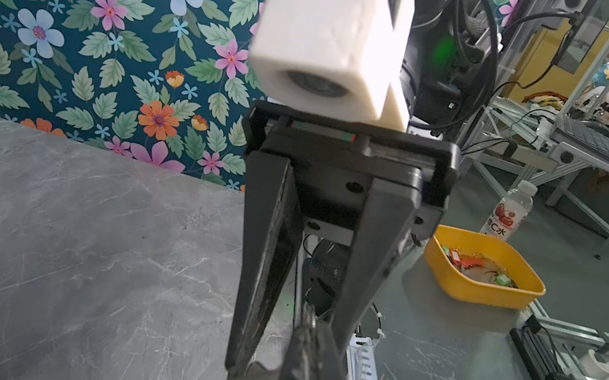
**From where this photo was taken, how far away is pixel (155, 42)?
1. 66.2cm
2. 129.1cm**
1

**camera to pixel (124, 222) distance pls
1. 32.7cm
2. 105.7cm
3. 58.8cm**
3

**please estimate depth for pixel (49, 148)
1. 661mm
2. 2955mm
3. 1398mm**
1

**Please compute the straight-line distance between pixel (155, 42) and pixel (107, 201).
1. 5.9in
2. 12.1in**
2

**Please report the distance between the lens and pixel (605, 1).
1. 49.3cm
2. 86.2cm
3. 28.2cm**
1

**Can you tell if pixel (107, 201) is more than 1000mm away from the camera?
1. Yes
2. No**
2

